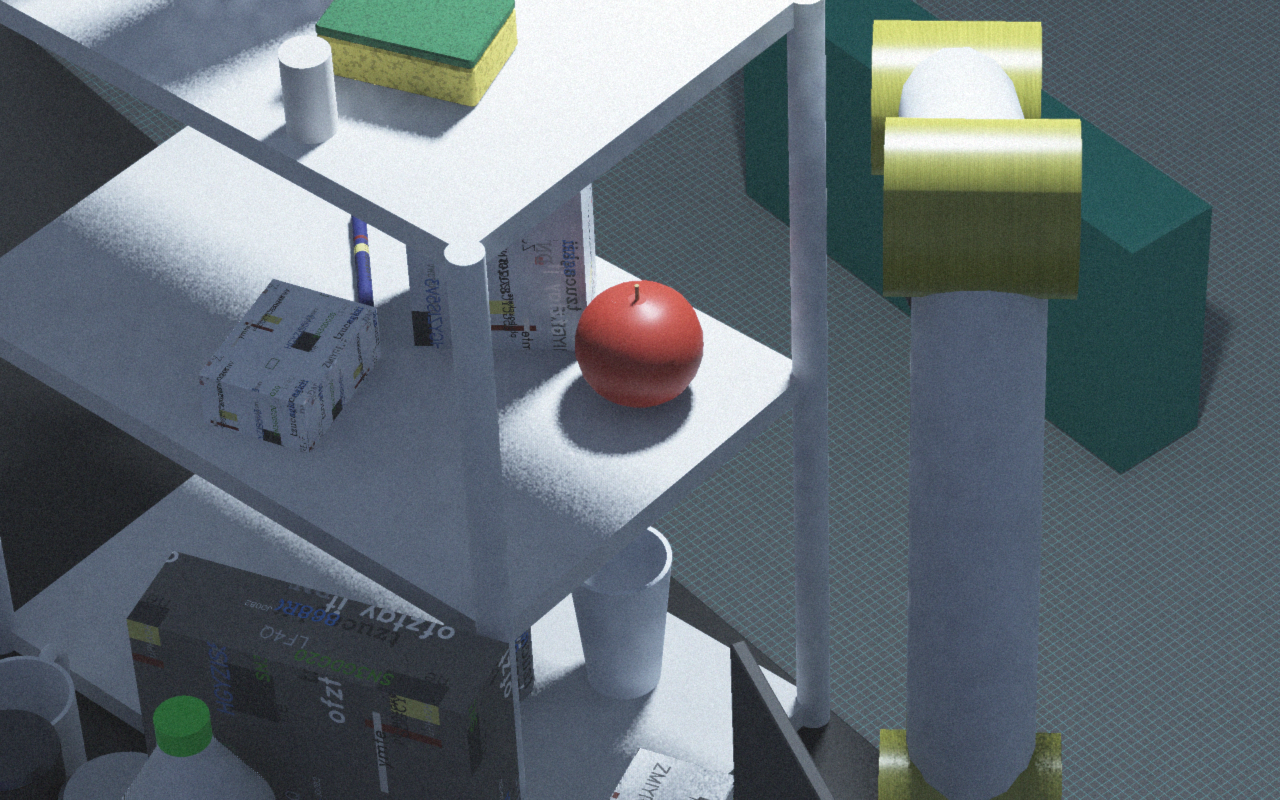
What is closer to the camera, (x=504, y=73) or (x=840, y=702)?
(x=504, y=73)

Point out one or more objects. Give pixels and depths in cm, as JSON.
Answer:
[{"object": "cylinder", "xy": [308, 89], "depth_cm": 228.8}, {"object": "sponge", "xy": [422, 44], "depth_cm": 232.0}]

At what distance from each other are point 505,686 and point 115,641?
47.5cm

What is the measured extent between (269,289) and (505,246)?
1.146ft

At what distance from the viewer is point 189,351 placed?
260.9cm

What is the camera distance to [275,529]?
2.890 meters

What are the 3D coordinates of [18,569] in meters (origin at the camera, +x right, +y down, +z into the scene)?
(-0.405, 0.111, 2.896)

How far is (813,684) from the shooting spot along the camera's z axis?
2.741 meters

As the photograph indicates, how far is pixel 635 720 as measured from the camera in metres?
2.753

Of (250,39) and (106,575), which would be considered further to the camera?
(106,575)

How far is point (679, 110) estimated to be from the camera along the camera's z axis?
7.695 ft

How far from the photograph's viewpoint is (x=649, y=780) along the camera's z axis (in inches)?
99.50

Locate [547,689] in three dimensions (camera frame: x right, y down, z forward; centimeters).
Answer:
(-5.8, 18.1, 277.5)

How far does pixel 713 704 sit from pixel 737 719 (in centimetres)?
48.5

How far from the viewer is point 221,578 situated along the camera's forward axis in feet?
8.047

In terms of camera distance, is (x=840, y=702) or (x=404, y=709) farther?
(x=840, y=702)

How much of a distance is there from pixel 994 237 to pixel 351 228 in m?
0.558

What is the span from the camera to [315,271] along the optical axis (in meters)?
2.658
